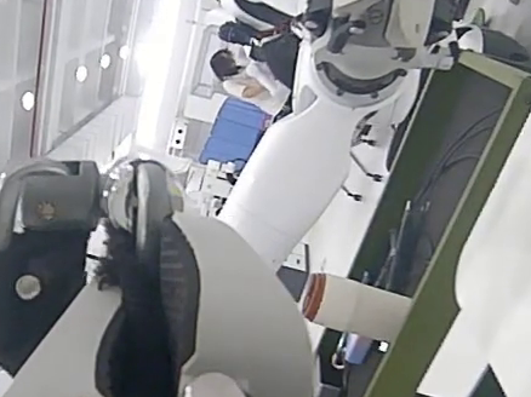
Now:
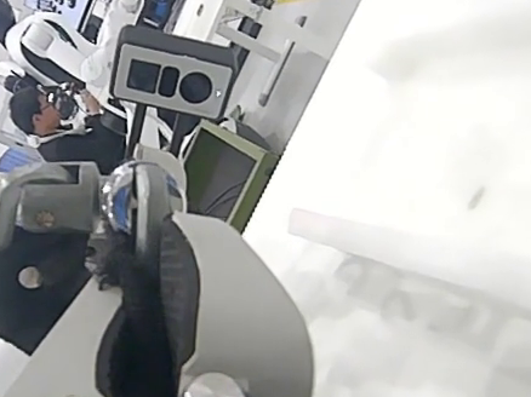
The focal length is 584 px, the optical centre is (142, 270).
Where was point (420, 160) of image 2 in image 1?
out of view
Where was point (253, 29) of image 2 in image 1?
out of view
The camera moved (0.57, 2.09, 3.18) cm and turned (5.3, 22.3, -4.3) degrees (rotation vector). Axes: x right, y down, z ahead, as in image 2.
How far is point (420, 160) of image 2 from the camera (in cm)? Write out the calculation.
Match in image 1: out of view, so can't triangulate
Depth by eye ≈ 36.9 cm
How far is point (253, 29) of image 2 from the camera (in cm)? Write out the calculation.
Match in image 1: out of view, so can't triangulate
Depth by eye ≈ 315.8 cm
